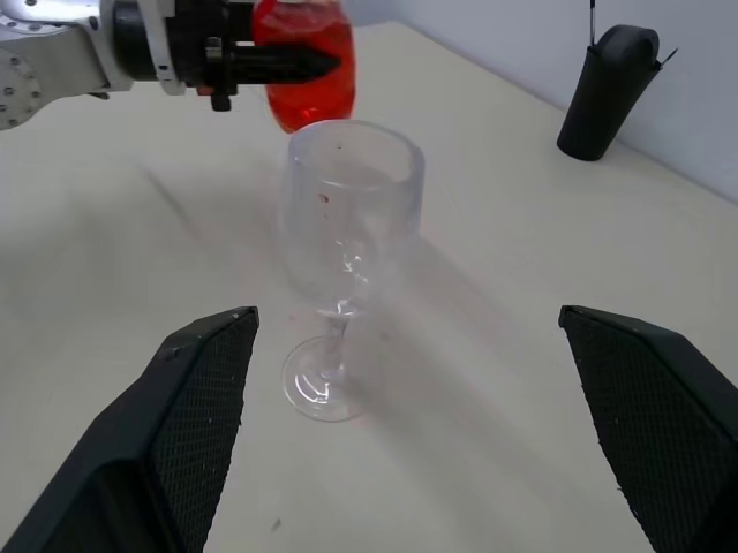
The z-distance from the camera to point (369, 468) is 27 cm.
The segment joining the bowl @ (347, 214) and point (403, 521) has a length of 18 cm.
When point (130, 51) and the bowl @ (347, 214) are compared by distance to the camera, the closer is the bowl @ (347, 214).
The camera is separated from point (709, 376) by 7 cm.
